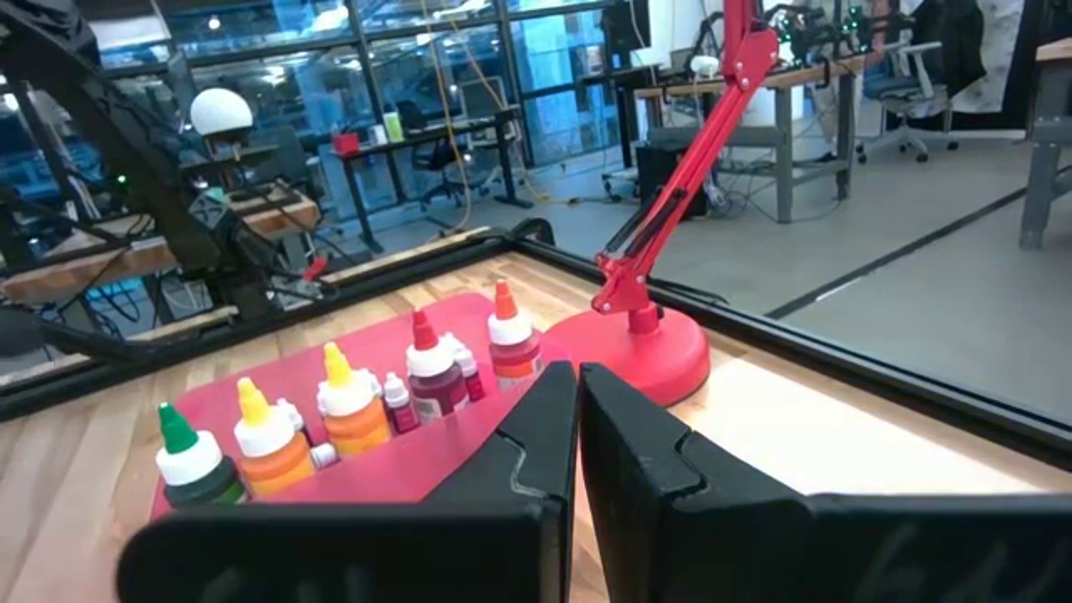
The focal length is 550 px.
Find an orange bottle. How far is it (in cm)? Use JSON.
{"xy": [355, 417], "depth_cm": 34.2}
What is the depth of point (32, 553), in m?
0.380
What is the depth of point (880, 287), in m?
2.201
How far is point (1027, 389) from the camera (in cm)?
148.7
